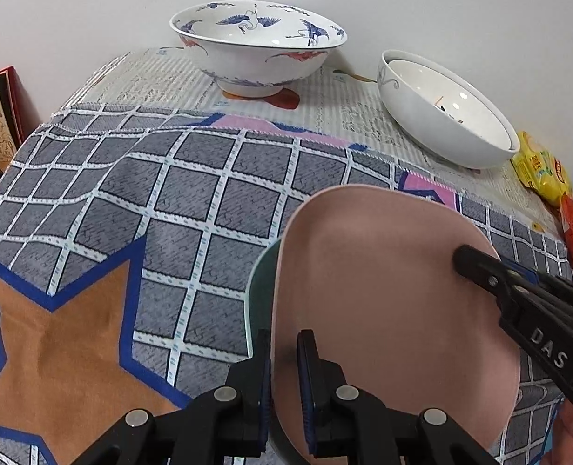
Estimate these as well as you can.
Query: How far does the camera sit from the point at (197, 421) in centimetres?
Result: It's 5.8 cm away.
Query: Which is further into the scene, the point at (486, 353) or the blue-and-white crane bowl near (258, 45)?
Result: The blue-and-white crane bowl near (258, 45) is the farther one.
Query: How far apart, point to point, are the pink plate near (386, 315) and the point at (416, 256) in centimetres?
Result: approx 4.1 cm
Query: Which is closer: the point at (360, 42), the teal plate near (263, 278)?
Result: The teal plate near (263, 278) is closer to the camera.
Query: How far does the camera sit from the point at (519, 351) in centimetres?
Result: Its depth is about 11.8 cm.
